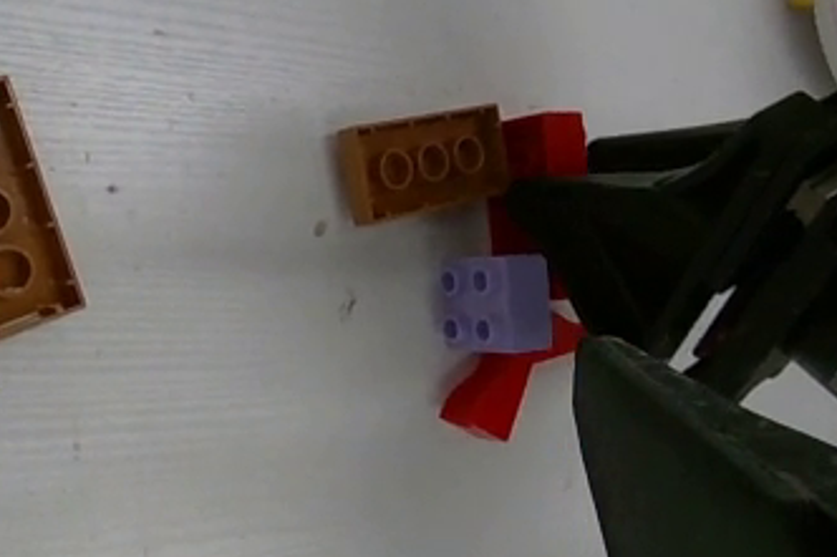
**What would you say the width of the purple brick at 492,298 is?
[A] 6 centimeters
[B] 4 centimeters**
[B] 4 centimeters

